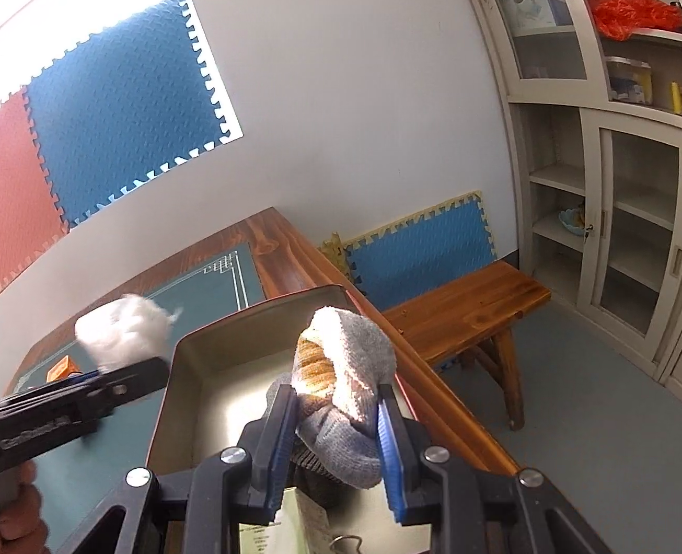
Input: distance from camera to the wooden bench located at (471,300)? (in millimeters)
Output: 784
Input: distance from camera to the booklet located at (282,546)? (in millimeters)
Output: 107
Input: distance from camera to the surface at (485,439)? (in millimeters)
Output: 182
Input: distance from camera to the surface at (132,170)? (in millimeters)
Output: 738
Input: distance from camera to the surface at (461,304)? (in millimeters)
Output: 785
